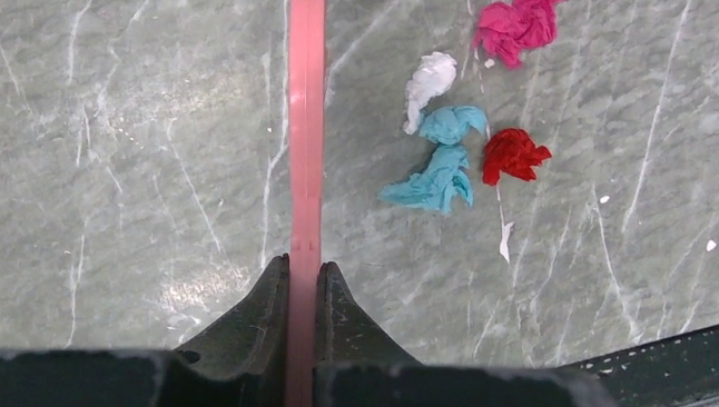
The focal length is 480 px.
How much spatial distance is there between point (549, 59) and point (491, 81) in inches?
1.81

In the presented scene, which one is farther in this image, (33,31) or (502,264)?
(502,264)

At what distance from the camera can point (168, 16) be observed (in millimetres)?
312

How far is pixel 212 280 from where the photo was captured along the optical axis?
13.72 inches

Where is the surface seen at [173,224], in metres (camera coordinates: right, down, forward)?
(-0.134, 0.015, 0.337)

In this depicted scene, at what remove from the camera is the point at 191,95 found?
32.3 cm

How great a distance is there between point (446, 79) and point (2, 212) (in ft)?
1.05

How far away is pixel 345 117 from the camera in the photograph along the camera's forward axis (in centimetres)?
34.3

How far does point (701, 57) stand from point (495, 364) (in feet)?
0.93

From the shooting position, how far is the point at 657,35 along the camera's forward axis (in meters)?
0.37

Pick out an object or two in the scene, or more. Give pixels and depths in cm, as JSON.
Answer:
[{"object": "pink brush", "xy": [307, 88], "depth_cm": 13.6}]

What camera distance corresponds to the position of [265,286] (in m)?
0.12

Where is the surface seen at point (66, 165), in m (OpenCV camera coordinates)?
(-0.202, -0.027, 0.318)

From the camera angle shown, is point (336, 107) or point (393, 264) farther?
point (393, 264)

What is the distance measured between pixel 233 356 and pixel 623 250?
398mm

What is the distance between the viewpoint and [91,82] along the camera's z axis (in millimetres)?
311

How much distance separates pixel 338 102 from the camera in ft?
1.12

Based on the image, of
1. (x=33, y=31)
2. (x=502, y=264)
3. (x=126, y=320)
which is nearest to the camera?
(x=33, y=31)
